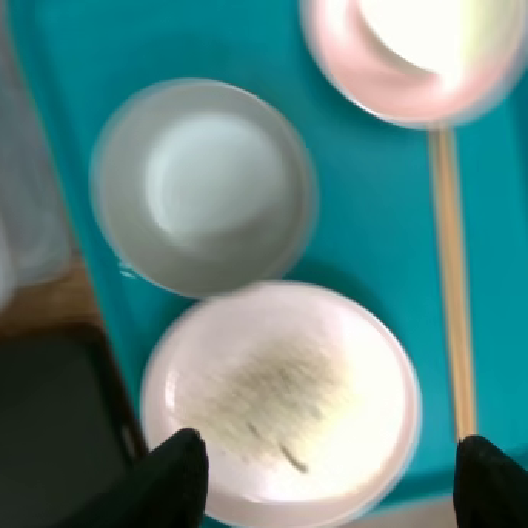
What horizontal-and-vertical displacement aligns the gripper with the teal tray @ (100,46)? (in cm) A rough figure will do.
left: 14 and up: 7

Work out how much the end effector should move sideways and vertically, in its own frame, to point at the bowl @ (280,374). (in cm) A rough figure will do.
left: 3 and down: 14

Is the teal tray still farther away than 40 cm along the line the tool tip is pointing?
no

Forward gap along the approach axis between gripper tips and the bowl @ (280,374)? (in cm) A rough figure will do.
21

